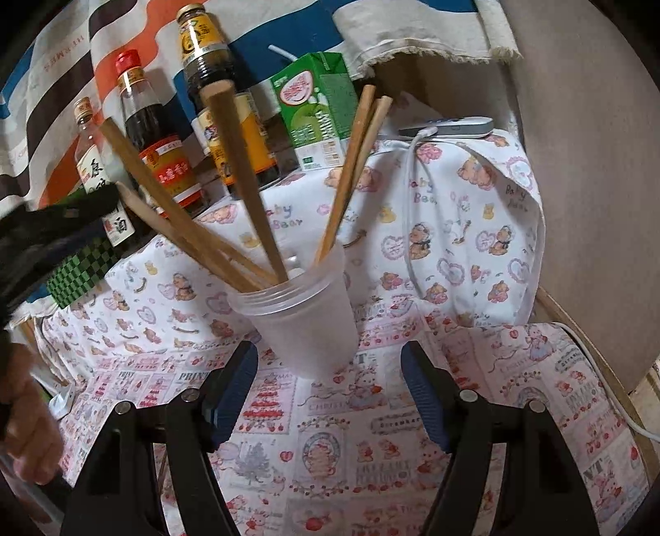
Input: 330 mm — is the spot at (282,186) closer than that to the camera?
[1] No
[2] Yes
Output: 2
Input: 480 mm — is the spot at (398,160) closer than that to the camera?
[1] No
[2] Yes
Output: 2
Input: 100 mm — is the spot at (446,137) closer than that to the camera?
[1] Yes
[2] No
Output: 2
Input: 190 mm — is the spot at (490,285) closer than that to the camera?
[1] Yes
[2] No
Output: 2
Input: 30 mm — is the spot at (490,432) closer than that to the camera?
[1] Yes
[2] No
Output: 2
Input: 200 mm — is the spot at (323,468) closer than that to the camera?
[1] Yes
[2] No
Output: 1
